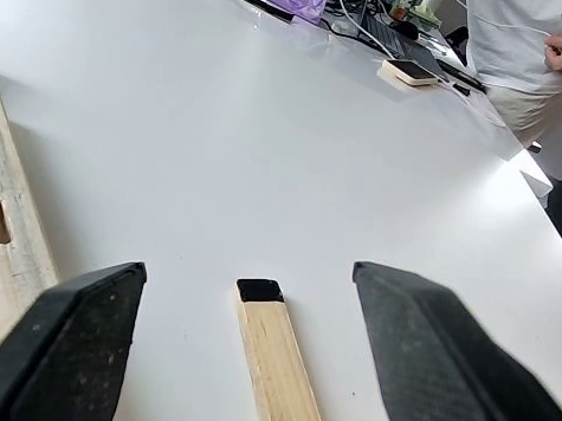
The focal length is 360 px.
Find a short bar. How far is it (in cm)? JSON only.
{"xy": [288, 409], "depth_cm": 13.7}
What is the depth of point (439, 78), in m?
0.76
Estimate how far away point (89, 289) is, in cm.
7.3
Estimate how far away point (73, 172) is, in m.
0.19
